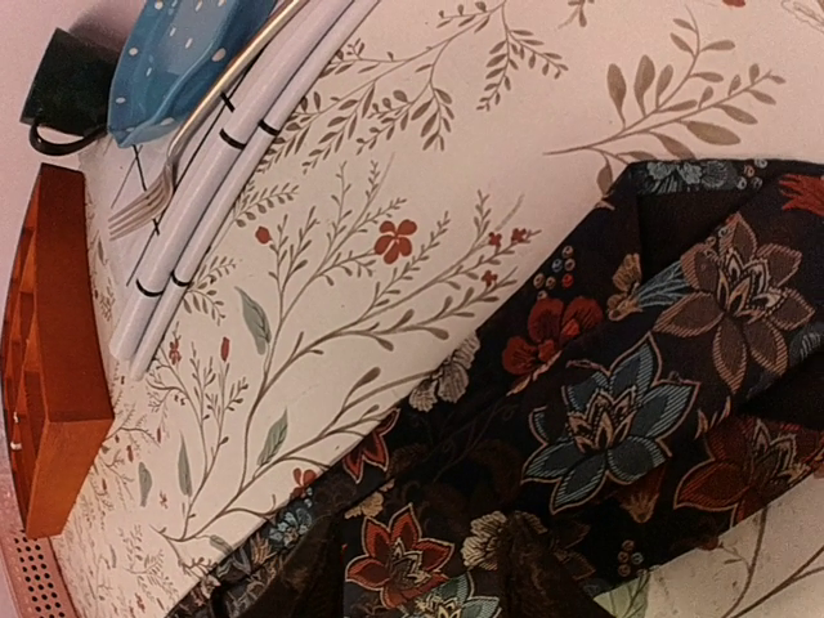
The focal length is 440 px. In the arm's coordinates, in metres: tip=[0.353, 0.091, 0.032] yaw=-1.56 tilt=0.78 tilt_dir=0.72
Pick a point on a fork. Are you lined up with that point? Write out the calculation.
Fork: at (156, 198)
Where the gripper would land if it went straight down: (443, 516)
Gap right in the picture ≈ -0.183 m
Gap up in the picture ≈ 0.131 m
Picture right, in the arm's axes = (cos(yaw), sin(yaw)) = (cos(-1.56), sin(-1.56)) = (0.011, -1.000)
Picture up, in the arm's axes = (-sin(yaw), cos(yaw)) = (1.000, 0.011)
Move = gap right × picture right + gap up × picture up = -0.183 × (0.011, -1.000) + 0.131 × (1.000, 0.011) = (0.129, 0.184) m
New position = tip + move = (0.353, 0.091) + (0.129, 0.184) = (0.482, 0.275) m
Length of the move = √(0.129² + 0.184²) = 0.225 m
Lined up (within 0.02 m)? 0.225 ≥ 0.02, so no
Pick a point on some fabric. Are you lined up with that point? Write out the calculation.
Fabric: at (631, 408)
Where the gripper would land if it went straight down: (443, 516)
Gap right in the picture ≈ 0.045 m
Gap up in the picture ≈ 0.029 m
Picture right, in the arm's axes = (cos(yaw), sin(yaw)) = (cos(-1.56), sin(-1.56)) = (0.011, -1.000)
Picture up, in the arm's axes = (-sin(yaw), cos(yaw)) = (1.000, 0.011)
Move = gap right × picture right + gap up × picture up = 0.045 × (0.011, -1.000) + 0.029 × (1.000, 0.011) = (0.029, -0.045) m
New position = tip + move = (0.353, 0.091) + (0.029, -0.045) = (0.382, 0.046) m
Length of the move = √(0.029² + (-0.045)²) = 0.054 m
Lined up (within 0.02 m)? 0.054 ≥ 0.02, so no
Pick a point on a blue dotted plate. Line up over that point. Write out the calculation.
Blue dotted plate: at (184, 41)
Where the gripper would land if it went straight down: (443, 516)
Gap right in the picture ≈ -0.171 m
Gap up in the picture ≈ 0.236 m
Picture right, in the arm's axes = (cos(yaw), sin(yaw)) = (cos(-1.56), sin(-1.56)) = (0.011, -1.000)
Picture up, in the arm's axes = (-sin(yaw), cos(yaw)) = (1.000, 0.011)
Move = gap right × picture right + gap up × picture up = -0.171 × (0.011, -1.000) + 0.236 × (1.000, 0.011) = (0.234, 0.174) m
New position = tip + move = (0.353, 0.091) + (0.234, 0.174) = (0.587, 0.265) m
Length of the move = √(0.234² + 0.174²) = 0.292 m
Lined up to begin with (within 0.02 m)? 0.292 ≥ 0.02, so no
